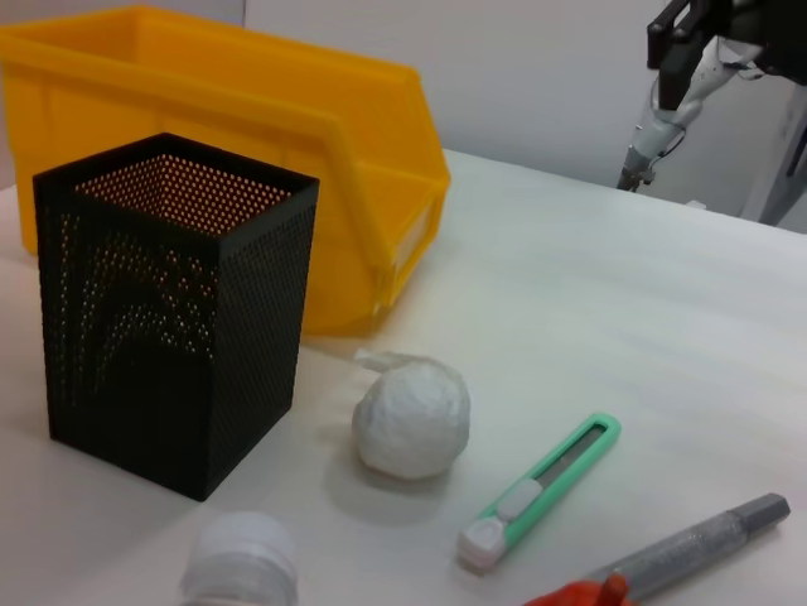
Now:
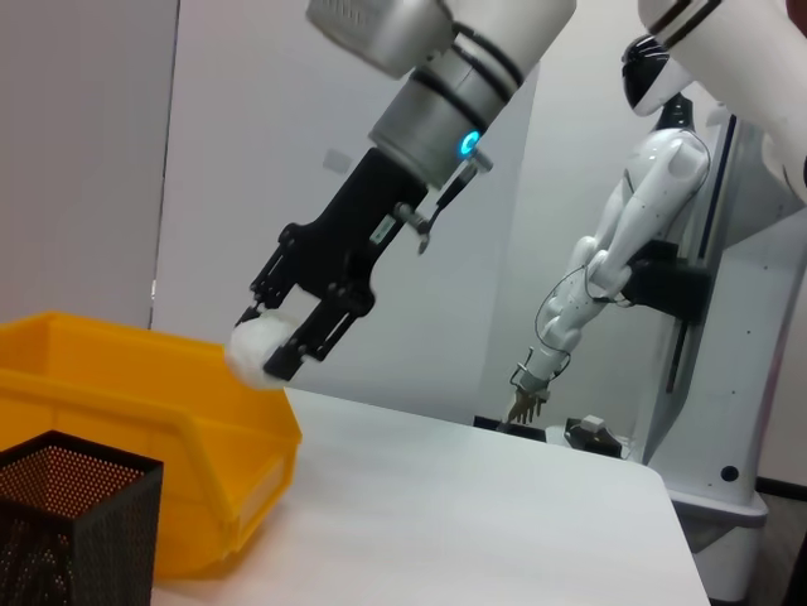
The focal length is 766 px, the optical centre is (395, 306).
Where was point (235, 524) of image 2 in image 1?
[390, 272]
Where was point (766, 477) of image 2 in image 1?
out of view
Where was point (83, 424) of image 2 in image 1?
[198, 136]
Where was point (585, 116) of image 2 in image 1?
out of view
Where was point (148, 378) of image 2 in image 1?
[262, 96]
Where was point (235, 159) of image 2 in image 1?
out of view
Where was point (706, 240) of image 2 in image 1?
out of view
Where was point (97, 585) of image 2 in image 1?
[244, 330]
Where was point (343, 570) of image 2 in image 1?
[505, 336]
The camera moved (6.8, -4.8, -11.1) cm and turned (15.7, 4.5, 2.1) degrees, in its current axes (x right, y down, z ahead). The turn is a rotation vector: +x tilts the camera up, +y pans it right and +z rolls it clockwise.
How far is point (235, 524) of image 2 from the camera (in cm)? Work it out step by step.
In image 1: (390, 272)
Lens distortion: small
With the camera's turn undone = (390, 272) rotated by (-15.7, -4.5, -2.1) degrees = (331, 487)
Shift in x = 331 − 235 = 96 px
Pixels from centre = 331 − 395 = -64 px
Depth = (focal length × move right − pixels from centre × move ahead) ÷ shift = (766 × 6.8 − (-64) × (-11.1)) ÷ 96 = (5208.8 − 710.4) ÷ 96 = 4498.4 ÷ 96 = 46.9 cm
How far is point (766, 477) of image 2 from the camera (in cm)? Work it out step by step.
In image 1: out of view, so can't triangulate
Depth by eye ≈ 290.4 cm
